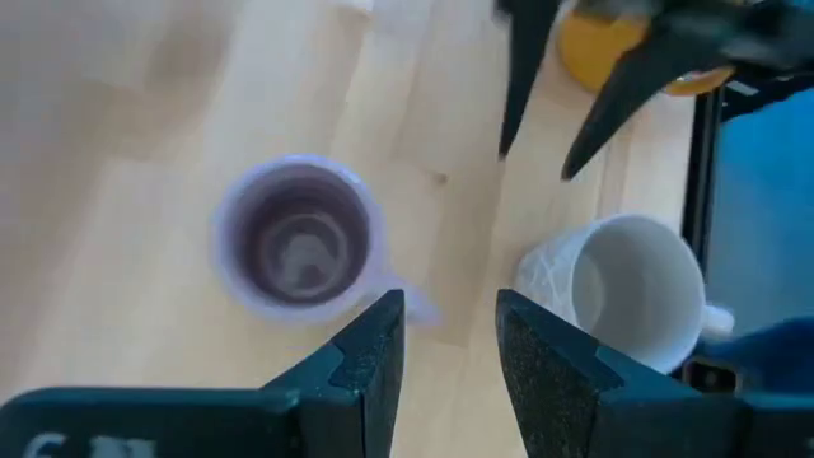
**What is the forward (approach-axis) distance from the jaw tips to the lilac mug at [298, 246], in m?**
About 0.175 meters.

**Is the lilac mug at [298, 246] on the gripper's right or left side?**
Left.

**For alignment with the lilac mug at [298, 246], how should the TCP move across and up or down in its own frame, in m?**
0.091 meters to the left / 0.053 meters down.

